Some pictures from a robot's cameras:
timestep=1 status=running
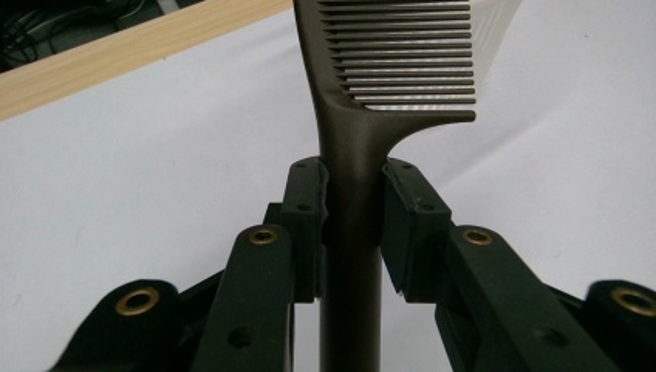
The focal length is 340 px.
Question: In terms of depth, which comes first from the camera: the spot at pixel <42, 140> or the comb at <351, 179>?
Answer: The comb at <351, 179>

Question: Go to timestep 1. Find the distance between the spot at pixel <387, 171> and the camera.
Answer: Around 0.100 meters

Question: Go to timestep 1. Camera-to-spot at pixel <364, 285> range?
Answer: Around 0.099 meters

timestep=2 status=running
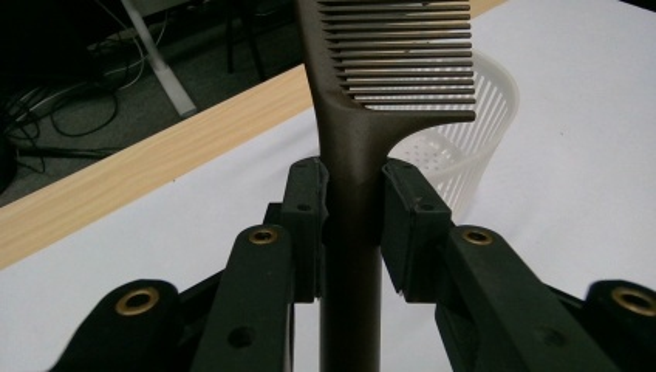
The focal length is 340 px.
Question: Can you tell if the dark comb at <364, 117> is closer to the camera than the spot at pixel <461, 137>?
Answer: Yes

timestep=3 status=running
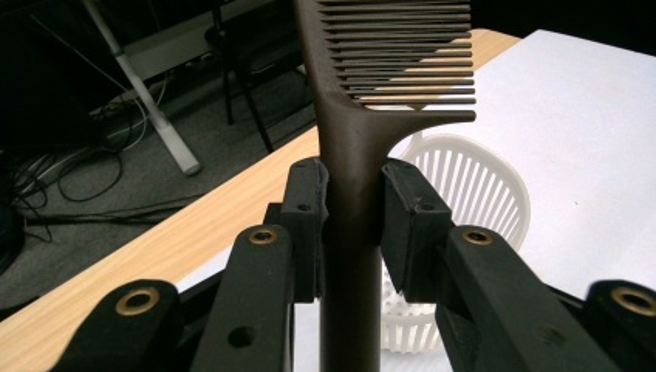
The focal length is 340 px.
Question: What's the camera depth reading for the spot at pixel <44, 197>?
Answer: Around 1.324 meters

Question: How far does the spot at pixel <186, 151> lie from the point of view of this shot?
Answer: Around 1.358 meters

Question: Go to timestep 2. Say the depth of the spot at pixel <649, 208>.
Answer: Around 0.262 meters

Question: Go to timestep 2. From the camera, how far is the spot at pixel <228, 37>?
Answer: Around 1.242 meters

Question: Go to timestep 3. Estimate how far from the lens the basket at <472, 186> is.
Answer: Around 0.239 meters

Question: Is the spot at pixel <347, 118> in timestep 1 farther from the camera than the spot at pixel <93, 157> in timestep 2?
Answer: No

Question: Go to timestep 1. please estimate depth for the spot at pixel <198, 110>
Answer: Around 0.250 meters

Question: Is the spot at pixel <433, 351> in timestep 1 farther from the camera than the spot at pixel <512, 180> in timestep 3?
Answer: No

